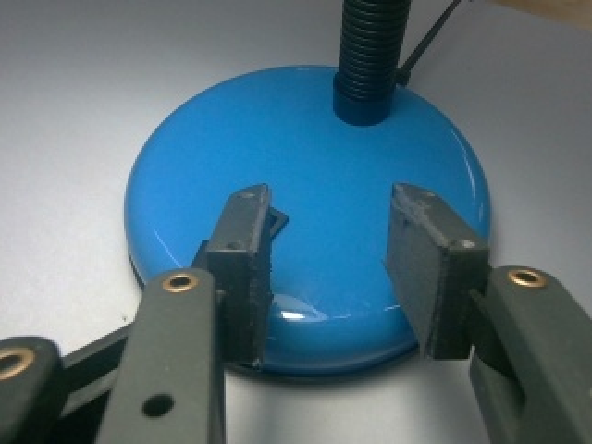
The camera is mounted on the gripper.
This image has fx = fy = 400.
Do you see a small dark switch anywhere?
yes
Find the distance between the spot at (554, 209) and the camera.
around 0.170 meters
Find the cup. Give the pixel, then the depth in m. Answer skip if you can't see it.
skip
